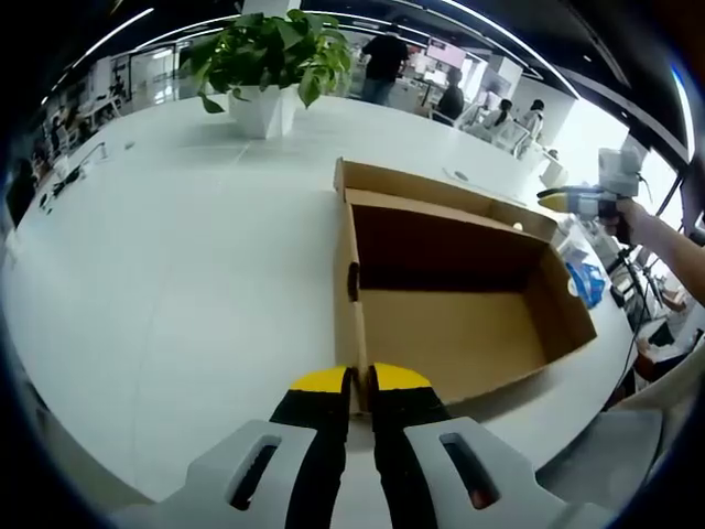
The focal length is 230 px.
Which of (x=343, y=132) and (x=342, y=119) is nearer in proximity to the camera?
(x=343, y=132)

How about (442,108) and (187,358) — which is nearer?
(187,358)

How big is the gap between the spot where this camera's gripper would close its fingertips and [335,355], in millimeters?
75

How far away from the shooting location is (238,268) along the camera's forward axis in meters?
0.224

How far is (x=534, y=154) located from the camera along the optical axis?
3.059 meters

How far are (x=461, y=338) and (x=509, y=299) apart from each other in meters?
0.125

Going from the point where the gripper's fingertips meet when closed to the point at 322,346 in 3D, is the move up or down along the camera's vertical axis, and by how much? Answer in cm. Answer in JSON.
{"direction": "down", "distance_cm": 2.4}

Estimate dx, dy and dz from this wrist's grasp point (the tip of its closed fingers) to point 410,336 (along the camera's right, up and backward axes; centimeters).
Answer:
(4.9, -2.0, -8.5)

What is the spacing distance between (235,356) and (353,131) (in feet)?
1.873

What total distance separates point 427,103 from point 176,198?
3439 mm

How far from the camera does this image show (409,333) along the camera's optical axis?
0.692 feet

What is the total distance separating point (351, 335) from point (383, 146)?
508mm

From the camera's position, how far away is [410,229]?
20.6 centimetres

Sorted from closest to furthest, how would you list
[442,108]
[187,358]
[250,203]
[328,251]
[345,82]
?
[187,358] → [328,251] → [250,203] → [345,82] → [442,108]

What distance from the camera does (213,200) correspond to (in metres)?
0.278

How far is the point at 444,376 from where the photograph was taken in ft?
0.614

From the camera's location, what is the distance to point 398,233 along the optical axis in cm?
20.8

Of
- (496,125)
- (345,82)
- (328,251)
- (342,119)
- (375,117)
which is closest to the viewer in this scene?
(328,251)

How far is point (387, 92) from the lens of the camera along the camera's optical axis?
7.197ft

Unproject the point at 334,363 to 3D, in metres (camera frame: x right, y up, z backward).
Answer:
(-0.023, -0.087, -0.188)

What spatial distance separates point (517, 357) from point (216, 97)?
3.872 ft

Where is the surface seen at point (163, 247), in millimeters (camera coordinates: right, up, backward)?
(-245, 18, -211)

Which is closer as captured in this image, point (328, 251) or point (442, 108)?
point (328, 251)

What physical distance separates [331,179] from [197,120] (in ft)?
1.767

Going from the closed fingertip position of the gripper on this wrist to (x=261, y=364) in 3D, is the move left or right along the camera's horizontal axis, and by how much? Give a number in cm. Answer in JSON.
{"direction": "left", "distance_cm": 8.2}

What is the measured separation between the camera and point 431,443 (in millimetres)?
50

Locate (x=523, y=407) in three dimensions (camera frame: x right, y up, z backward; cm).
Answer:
(19.1, -17.0, -18.3)
